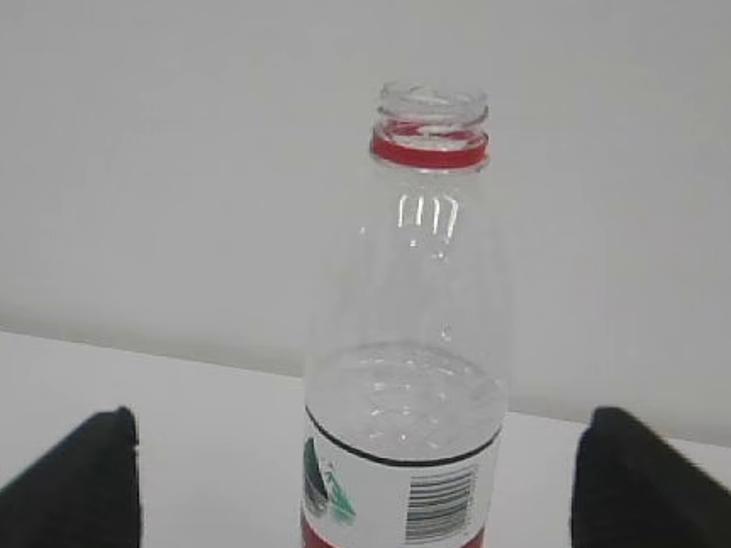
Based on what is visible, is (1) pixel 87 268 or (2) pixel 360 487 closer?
(2) pixel 360 487

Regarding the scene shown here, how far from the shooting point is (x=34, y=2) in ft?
1.433

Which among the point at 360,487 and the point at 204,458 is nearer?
the point at 360,487

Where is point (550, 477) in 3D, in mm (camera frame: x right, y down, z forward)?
(94, 103, 425)

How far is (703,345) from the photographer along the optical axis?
1.484 ft

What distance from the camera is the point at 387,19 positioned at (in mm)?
407

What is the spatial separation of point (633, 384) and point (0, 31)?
39.6 centimetres

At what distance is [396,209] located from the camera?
221mm

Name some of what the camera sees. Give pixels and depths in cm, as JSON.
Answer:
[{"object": "bottle", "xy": [404, 465], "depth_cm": 23.3}]

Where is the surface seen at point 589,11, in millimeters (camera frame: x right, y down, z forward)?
(104, -122, 389)

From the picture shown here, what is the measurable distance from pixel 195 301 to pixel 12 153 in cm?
13.4

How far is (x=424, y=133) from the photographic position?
21.3 centimetres

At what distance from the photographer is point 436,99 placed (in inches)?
8.65

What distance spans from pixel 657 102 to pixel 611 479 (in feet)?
1.100

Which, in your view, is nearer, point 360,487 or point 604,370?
point 360,487

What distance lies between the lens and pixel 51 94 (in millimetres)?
459

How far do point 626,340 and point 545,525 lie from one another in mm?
120

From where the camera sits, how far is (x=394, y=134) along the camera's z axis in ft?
0.707
